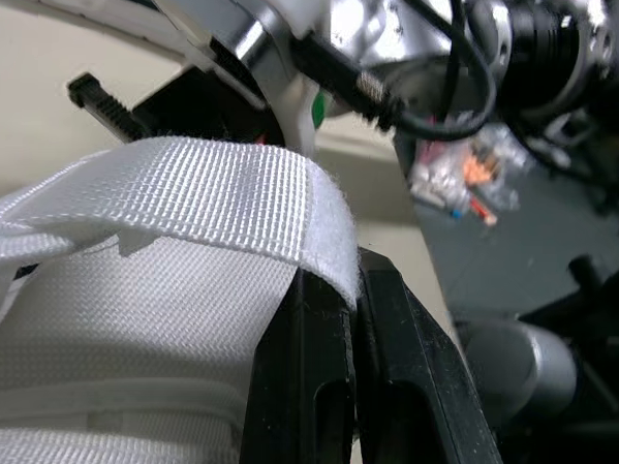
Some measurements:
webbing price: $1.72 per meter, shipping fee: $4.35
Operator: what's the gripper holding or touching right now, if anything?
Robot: a white woven strap
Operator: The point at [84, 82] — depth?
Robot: 160 mm.
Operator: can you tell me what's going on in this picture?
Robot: a black gripper has hold of some white woven fabric over a pale table, with a robot arm and cables behind it and some bagged stuff on the floor.
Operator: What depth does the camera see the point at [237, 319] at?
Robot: 107 mm.
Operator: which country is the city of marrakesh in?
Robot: morocco
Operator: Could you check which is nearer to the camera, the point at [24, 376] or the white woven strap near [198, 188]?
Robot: The white woven strap near [198, 188].
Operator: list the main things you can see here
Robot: white woven strap, black gripper fingers, robot arm, cables, pale table, plastic bags on the floor
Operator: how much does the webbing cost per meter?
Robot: the webbing costs $1.72 per meter.
